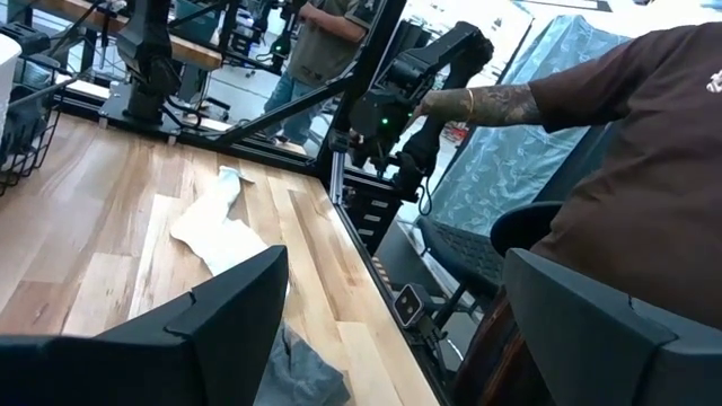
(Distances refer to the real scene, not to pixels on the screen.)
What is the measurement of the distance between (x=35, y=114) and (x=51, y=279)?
0.643ft

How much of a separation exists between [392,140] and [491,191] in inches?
82.05

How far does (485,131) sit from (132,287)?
260.9cm

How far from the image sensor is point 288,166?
819 mm

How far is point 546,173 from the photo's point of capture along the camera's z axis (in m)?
2.262

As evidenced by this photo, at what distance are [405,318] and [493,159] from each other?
2.284 metres

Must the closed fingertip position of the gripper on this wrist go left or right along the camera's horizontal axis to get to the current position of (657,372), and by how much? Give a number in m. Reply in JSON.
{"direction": "right", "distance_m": 0.037}

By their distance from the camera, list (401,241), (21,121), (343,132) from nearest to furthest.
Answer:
1. (21,121)
2. (343,132)
3. (401,241)

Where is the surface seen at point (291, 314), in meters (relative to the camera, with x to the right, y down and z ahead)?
(-0.086, 0.130, 0.439)

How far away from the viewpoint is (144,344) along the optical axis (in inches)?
1.95

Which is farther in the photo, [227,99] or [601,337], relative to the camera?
[227,99]

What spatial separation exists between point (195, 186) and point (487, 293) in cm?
102.1

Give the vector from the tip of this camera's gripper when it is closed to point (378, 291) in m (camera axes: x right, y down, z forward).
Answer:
(0.013, 0.111, 0.449)

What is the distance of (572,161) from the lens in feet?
6.963

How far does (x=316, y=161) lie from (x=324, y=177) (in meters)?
0.041

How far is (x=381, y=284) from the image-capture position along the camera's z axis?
0.577m

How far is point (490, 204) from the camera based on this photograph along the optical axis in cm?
256.1

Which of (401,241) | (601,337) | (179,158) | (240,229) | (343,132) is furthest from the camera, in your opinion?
(401,241)

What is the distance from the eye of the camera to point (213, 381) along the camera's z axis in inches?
2.57

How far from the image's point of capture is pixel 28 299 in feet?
1.038

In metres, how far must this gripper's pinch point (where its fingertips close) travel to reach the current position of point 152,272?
0.384

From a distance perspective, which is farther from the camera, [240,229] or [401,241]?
[401,241]

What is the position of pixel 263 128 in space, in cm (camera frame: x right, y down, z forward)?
(-20.4, -16.0, 74.5)

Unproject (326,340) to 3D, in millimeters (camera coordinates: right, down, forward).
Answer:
(-43, 157, 427)

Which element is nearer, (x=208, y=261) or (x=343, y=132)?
(x=208, y=261)

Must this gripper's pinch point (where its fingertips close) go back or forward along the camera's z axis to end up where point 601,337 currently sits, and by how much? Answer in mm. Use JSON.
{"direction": "back", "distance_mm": 41}

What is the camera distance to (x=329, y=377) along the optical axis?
315mm
